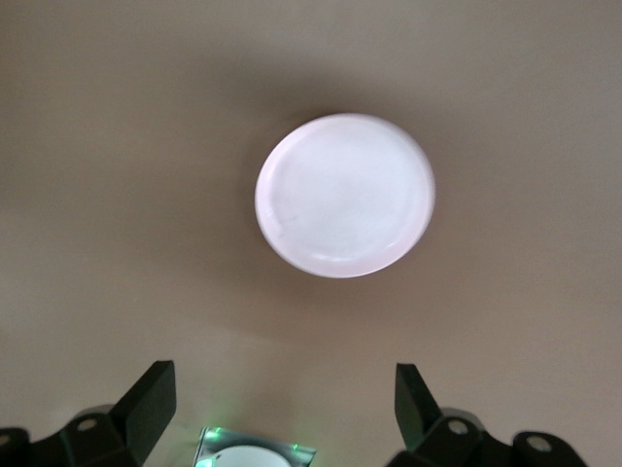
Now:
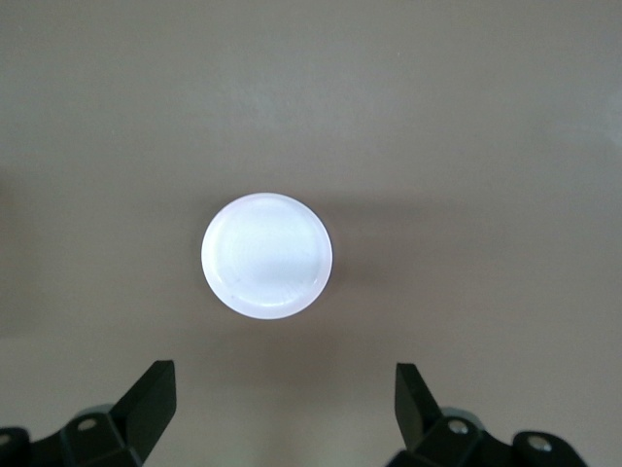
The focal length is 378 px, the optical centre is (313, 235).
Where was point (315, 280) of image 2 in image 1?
[389, 245]
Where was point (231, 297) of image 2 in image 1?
[279, 235]
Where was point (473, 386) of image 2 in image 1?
[510, 393]
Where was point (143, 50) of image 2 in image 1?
out of view
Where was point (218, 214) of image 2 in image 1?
[297, 129]
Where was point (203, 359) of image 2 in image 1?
[224, 294]
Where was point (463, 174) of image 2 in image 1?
out of view
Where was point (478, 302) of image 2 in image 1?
[562, 316]
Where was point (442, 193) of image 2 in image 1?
[592, 183]
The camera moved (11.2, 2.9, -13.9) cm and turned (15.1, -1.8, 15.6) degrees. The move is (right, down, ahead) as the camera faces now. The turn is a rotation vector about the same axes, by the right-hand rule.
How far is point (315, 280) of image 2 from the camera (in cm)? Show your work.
In image 1: (389, 245)
Lens distortion: small
Without the rotation = (389, 245) rotated by (-15.1, 1.8, -15.6) degrees = (418, 323)
Disparity in x = 418 - 315 = 103 px
Pixels from centre = 418 - 313 = 105 px
Depth = (focal length · move right - pixels from centre · move ahead) / disparity = (378 · 11.2 - 105 · (-13.9)) / 103 = (4233.6 - (-1459.5)) / 103 = 5693.1 / 103 = 55.3 cm
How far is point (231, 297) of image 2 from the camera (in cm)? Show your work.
In image 1: (279, 235)
Lens distortion: small
Without the rotation = (279, 235) rotated by (-15.1, 1.8, -15.6) degrees = (305, 344)
Disparity in x = 305 - 231 = 74 px
Pixels from centre = 305 - 313 = -8 px
Depth = (focal length · move right - pixels from centre · move ahead) / disparity = (378 · 11.2 - (-8) · (-13.9)) / 74 = (4233.6 - 111.2) / 74 = 4122.4 / 74 = 55.7 cm
